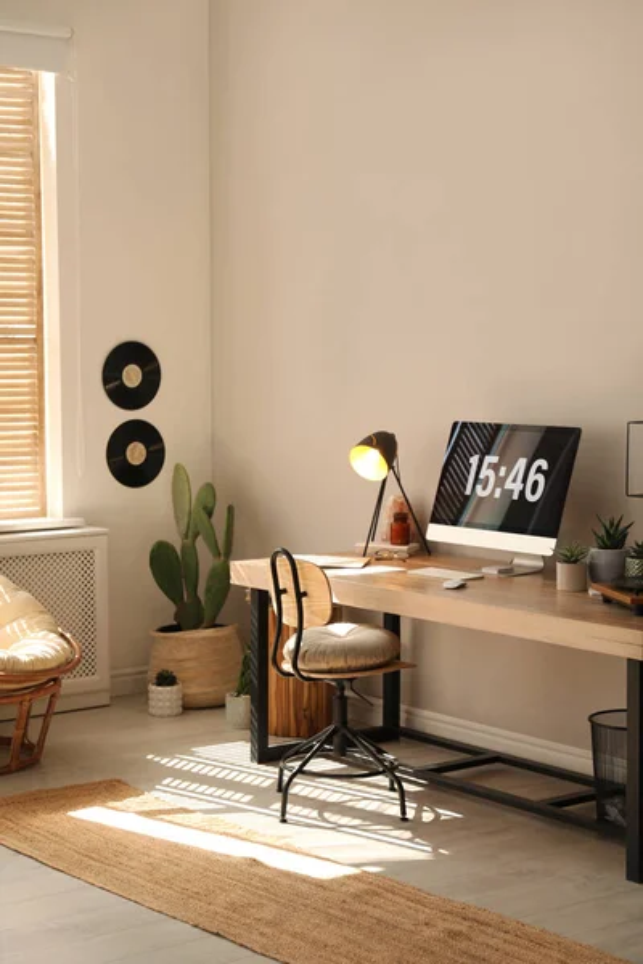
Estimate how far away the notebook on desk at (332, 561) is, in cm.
522.3
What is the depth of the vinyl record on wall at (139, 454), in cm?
648.4
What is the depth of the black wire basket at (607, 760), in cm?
446.9
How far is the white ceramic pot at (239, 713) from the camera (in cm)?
581.2
